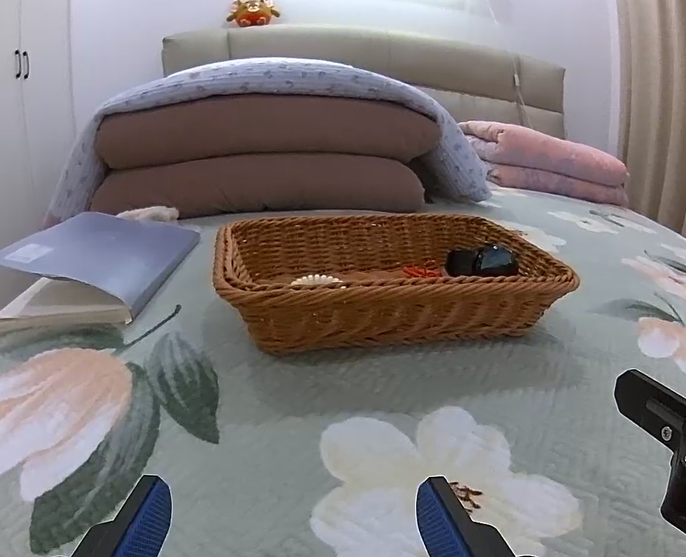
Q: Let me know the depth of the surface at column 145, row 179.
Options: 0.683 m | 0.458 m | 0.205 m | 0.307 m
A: 0.683 m
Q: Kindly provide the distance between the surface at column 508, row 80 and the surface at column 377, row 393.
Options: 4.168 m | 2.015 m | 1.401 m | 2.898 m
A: 2.015 m
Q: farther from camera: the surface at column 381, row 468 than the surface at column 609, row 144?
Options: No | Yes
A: No
